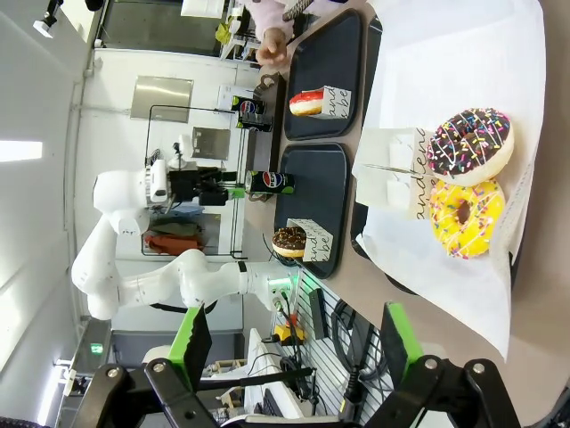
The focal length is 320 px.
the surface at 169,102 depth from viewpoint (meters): 3.71
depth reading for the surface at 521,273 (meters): 0.25
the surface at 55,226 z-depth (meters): 3.10
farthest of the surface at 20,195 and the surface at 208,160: surface at 208,160
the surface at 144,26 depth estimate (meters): 3.44
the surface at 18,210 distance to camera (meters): 2.31
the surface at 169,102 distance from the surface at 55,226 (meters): 2.07
